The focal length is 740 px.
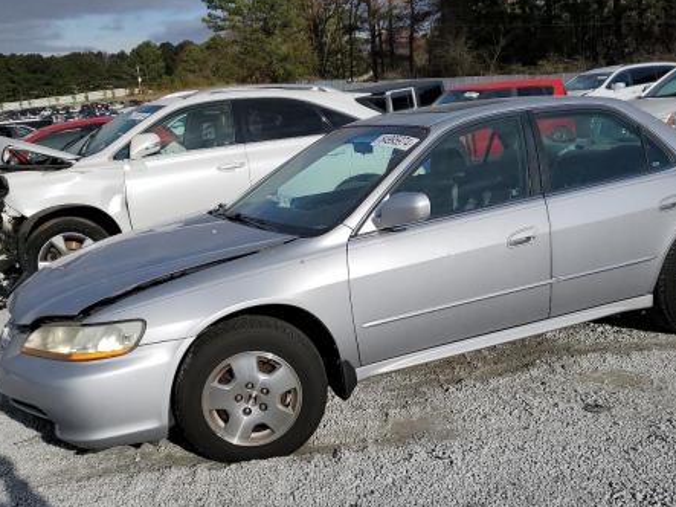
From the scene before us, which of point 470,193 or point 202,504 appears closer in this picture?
point 202,504

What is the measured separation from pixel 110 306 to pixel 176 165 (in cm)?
378

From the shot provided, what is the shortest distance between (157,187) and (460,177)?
3.77m

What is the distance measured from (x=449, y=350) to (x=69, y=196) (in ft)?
14.2

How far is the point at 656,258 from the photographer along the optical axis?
434 cm

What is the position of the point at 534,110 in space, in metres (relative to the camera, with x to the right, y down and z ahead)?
(1.13, -0.82, 4.25)

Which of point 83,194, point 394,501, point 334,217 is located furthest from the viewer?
point 83,194

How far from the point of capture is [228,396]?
136 inches

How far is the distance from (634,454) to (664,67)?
14.9 metres

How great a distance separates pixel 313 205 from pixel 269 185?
0.69m

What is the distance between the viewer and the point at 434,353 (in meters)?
3.85

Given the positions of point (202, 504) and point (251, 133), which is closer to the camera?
point (202, 504)

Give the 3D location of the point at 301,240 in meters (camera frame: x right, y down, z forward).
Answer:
(-0.18, -0.06, 3.70)

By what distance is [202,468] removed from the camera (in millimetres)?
3592

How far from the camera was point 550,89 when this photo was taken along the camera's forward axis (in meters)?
10.7

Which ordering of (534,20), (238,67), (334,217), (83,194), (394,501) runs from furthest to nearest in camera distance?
(238,67) → (534,20) → (83,194) → (334,217) → (394,501)

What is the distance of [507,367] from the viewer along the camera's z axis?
4.47 meters

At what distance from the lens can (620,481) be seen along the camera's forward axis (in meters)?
3.11

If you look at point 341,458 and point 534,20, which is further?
point 534,20

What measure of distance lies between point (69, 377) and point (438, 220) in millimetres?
1916

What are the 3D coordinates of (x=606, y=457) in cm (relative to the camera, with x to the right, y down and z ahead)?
(123, 93, 333)

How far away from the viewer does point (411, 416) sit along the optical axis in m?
3.97

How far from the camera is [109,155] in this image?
7075mm
